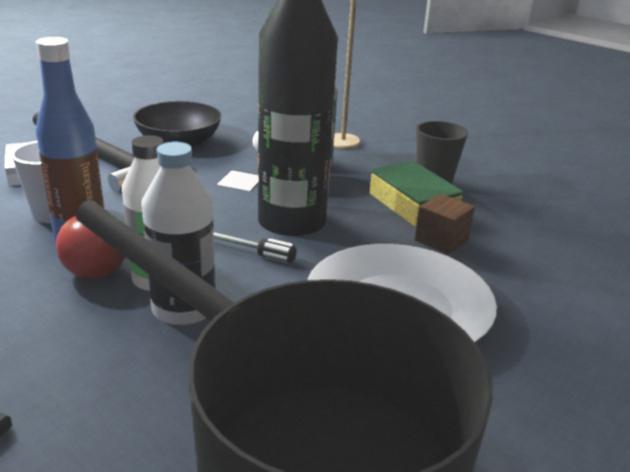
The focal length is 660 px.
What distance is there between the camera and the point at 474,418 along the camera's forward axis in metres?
0.457

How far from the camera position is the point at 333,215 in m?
0.862

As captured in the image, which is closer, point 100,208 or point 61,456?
point 61,456

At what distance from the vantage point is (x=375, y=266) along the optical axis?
0.744 meters

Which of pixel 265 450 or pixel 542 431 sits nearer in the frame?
pixel 265 450

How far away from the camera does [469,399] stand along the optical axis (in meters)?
0.472

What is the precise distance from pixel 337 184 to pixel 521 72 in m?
0.764

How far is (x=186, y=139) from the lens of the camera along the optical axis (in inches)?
38.80

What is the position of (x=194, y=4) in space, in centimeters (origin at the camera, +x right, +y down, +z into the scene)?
(-35.8, -68.8, 196.3)

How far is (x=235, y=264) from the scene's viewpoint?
0.751 meters

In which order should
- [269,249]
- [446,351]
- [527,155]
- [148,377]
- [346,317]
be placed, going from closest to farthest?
[446,351], [346,317], [148,377], [269,249], [527,155]

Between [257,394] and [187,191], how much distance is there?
0.190 m

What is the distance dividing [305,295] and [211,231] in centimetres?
14.4

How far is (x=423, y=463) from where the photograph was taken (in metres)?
0.512

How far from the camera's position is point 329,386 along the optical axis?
57.7cm

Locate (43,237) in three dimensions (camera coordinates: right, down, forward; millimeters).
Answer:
(-320, 2, 781)

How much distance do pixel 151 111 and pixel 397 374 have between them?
2.261 feet
